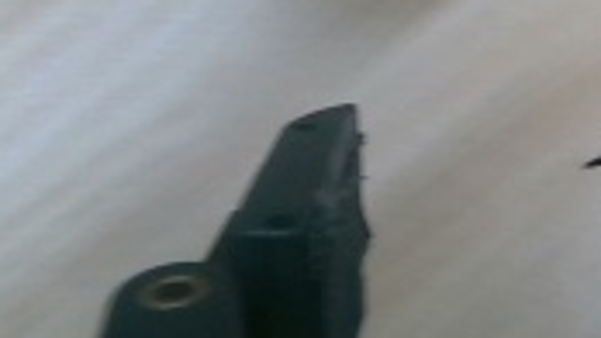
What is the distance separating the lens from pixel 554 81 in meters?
0.185

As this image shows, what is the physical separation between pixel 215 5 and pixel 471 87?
0.223 ft

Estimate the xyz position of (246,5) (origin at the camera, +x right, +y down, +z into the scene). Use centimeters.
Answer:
(-1.3, -4.1, 19.6)

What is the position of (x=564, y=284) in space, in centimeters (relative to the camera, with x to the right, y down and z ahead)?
(6.6, 2.9, 18.0)

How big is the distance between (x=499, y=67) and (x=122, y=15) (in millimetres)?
96

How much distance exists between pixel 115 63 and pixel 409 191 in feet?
0.262

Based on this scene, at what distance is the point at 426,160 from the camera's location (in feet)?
0.615

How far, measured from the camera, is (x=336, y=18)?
19.3 centimetres

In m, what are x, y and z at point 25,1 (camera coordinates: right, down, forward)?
(-0.067, -0.042, 0.205)

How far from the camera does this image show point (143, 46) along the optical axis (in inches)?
7.82

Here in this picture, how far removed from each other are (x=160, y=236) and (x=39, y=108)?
0.145 feet

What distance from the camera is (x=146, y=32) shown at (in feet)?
0.653

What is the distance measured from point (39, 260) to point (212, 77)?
0.061m

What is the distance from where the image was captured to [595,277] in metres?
0.179

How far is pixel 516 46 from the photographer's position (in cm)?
18.7

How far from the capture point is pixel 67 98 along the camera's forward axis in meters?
0.200

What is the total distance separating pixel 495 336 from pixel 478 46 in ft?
0.242

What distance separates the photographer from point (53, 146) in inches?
7.85
